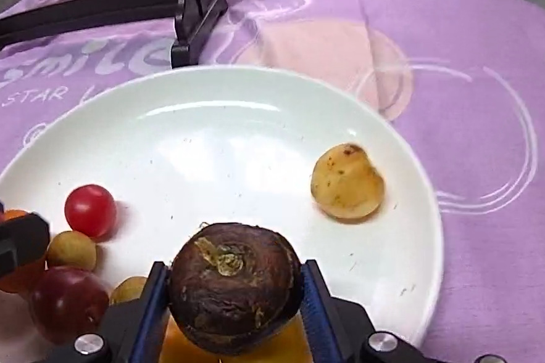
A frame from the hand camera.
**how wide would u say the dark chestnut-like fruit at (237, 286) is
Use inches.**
1.6 in

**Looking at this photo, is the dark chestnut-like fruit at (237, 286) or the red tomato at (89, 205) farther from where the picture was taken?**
the red tomato

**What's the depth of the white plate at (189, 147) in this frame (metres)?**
0.250 m

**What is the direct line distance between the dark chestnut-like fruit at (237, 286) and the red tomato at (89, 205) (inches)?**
4.7 in

